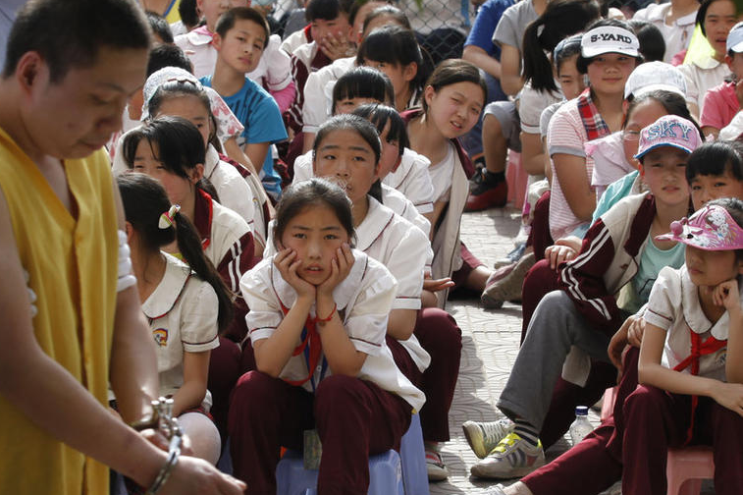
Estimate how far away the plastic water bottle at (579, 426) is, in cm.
935.2
